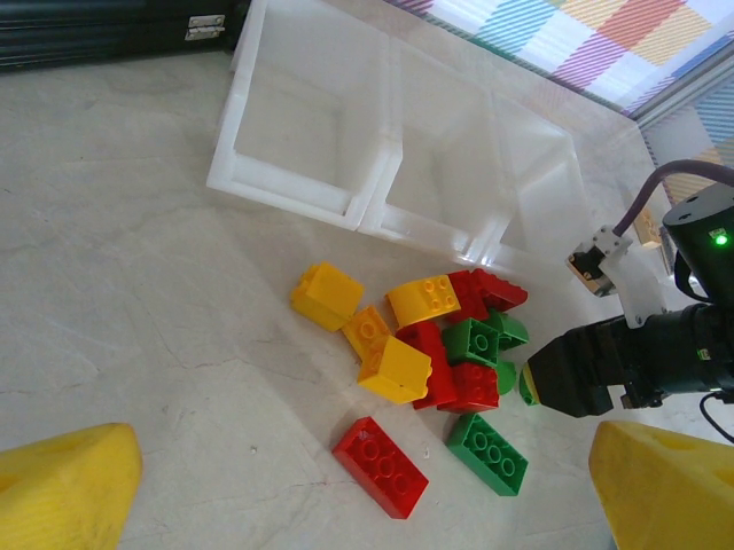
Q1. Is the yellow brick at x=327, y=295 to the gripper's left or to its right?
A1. left

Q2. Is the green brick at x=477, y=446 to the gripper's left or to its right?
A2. right

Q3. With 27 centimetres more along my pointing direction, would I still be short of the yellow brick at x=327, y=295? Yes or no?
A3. No

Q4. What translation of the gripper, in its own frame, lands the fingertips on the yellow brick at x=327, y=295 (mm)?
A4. left 24, down 81 and forward 216

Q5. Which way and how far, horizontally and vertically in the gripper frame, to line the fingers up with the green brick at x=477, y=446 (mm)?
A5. right 93 and down 205

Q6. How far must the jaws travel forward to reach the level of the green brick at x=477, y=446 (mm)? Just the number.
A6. 193

